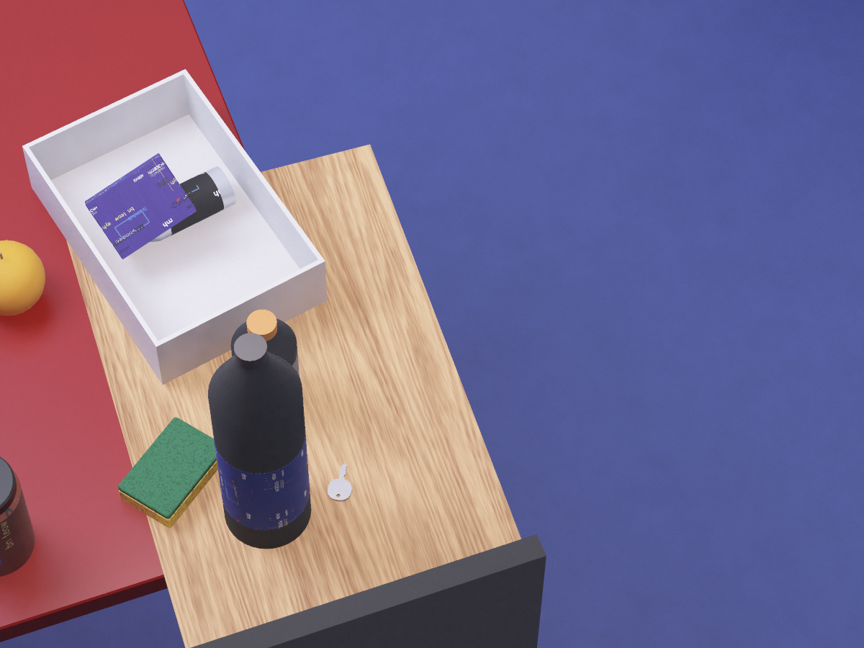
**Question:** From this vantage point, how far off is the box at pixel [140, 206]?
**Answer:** 2.55 m

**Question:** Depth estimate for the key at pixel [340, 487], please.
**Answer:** 2.46 m

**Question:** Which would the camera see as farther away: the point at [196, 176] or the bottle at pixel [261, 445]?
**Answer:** the point at [196, 176]

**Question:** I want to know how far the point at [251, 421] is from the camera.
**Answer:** 2.22 m

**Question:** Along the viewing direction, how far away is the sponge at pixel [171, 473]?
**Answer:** 2.44 m

